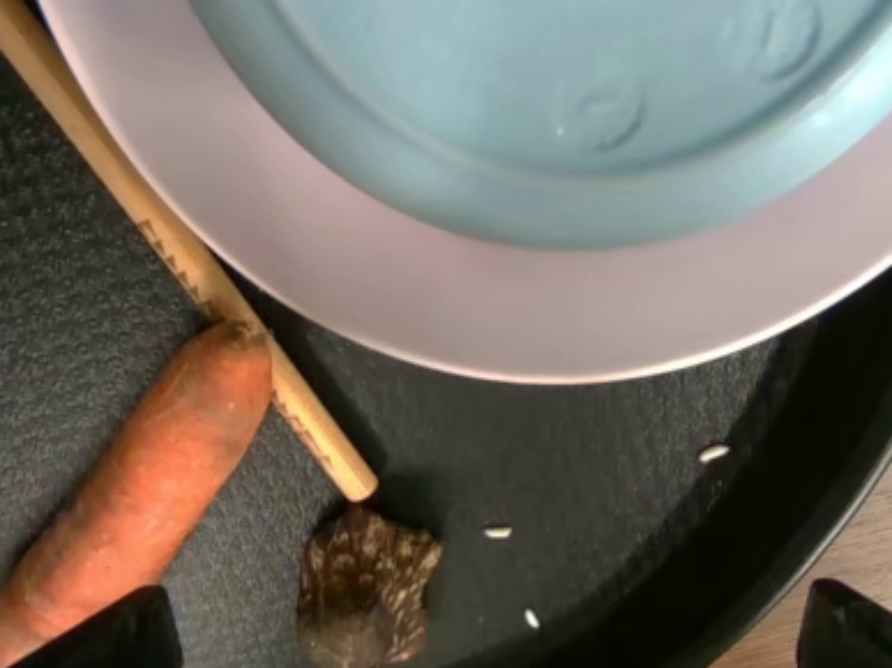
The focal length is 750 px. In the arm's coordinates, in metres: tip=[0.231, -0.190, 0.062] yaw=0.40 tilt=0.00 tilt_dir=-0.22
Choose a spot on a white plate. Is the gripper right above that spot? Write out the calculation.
White plate: at (485, 309)
Going straight down, the gripper lands at: (490, 372)
Error right in the picture ≈ -0.001 m
Error up in the picture ≈ 0.031 m
Picture right, in the arm's axes = (cos(yaw), sin(yaw)) = (cos(0.40), sin(0.40)) = (0.921, 0.389)
Picture up, in the arm's axes = (-sin(yaw), cos(yaw)) = (-0.389, 0.921)
Move = error right × picture right + error up × picture up = -0.001 × (0.921, 0.389) + 0.031 × (-0.389, 0.921) = (-0.013, 0.028) m
Target = tip + move = (0.231, -0.190) + (-0.013, 0.028) = (0.218, -0.162) m
Length of the move = √((-0.013)² + 0.028²) = 0.031 m
Lined up (within 0.02 m)? 0.031 ≥ 0.02, so no
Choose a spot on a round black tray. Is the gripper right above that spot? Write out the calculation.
Round black tray: at (35, 319)
Going straight down, the gripper lands at: (490, 372)
Error right in the picture ≈ -0.093 m
Error up in the picture ≈ 0.012 m
Picture right, in the arm's axes = (cos(yaw), sin(yaw)) = (cos(0.40), sin(0.40)) = (0.921, 0.389)
Picture up, in the arm's axes = (-sin(yaw), cos(yaw)) = (-0.389, 0.921)
Move = error right × picture right + error up × picture up = -0.093 × (0.921, 0.389) + 0.012 × (-0.389, 0.921) = (-0.090, -0.025) m
Target = tip + move = (0.231, -0.190) + (-0.090, -0.025) = (0.141, -0.215) m
Length of the move = √((-0.090)² + (-0.025)²) = 0.093 m
Lined up (within 0.02 m)? 0.093 ≥ 0.02, so no
